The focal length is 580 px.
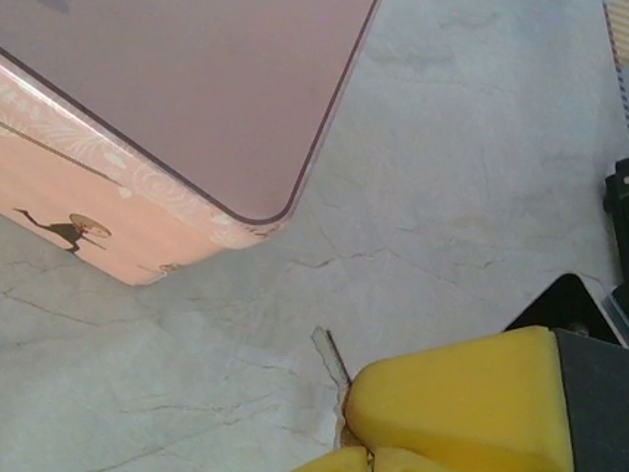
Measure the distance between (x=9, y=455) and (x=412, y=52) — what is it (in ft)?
1.017

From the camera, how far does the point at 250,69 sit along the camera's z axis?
168 millimetres

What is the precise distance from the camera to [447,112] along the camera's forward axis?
38.4 centimetres

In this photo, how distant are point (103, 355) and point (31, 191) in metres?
0.064

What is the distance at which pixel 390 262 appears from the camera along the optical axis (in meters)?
0.312

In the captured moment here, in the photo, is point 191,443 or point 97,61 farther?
point 191,443

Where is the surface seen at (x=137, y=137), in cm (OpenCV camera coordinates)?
(-4.1, -2.3, 14.2)

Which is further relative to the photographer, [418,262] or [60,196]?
[418,262]

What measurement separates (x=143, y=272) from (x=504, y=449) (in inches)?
5.97

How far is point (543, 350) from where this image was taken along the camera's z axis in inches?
3.90

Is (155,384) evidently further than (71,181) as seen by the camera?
Yes

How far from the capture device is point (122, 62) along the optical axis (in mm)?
145

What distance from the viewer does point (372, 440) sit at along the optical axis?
0.096 meters

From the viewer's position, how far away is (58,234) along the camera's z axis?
19.8 cm

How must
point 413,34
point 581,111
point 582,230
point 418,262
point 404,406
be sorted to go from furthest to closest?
point 581,111 > point 582,230 > point 413,34 > point 418,262 > point 404,406

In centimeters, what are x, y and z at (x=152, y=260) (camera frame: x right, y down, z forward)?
(-5.3, 0.8, 19.4)

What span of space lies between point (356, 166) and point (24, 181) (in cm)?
17.9

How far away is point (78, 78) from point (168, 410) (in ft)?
0.423

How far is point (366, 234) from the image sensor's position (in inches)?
12.08

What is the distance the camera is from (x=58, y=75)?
134mm

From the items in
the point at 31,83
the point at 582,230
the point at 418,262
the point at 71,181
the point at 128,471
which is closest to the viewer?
the point at 31,83

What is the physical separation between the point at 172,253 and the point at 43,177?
0.042 m

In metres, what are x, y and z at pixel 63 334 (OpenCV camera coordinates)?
(-0.085, 0.034, 0.202)
